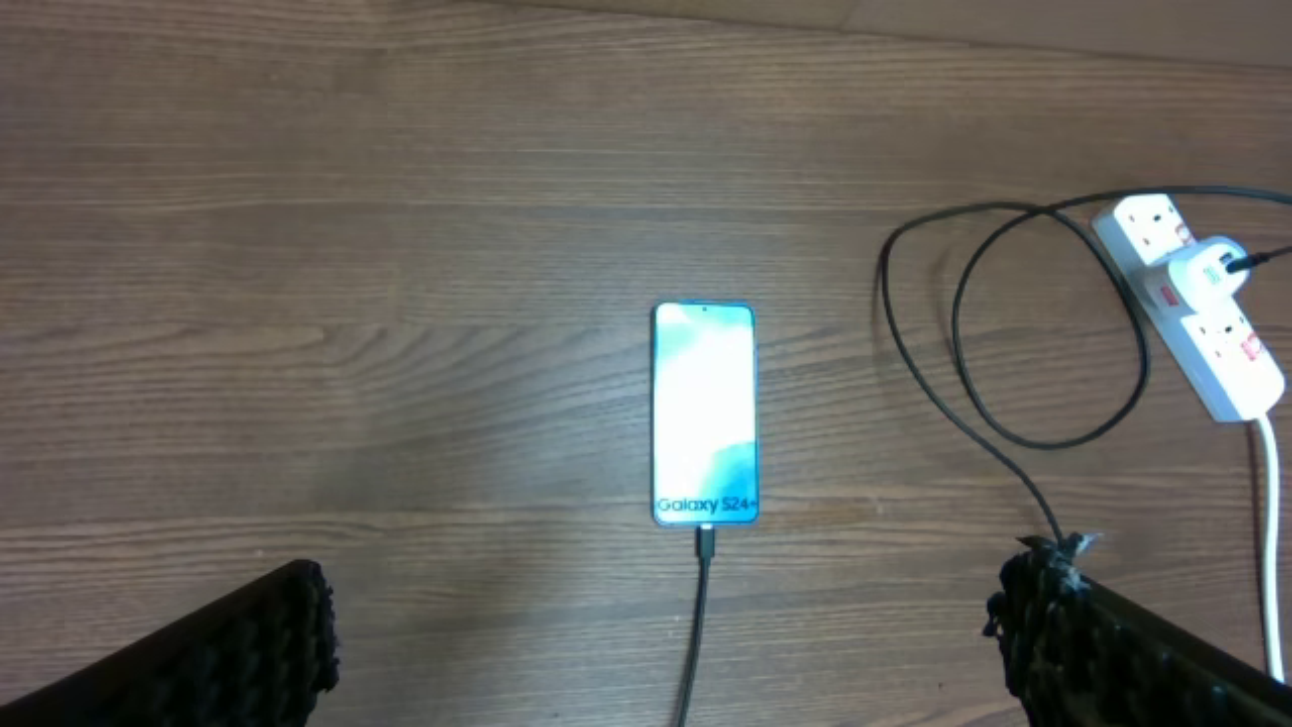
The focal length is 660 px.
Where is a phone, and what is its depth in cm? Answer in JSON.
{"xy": [707, 350], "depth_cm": 47.7}
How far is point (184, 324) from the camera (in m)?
0.427
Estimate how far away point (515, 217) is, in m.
0.478
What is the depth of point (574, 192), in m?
0.489
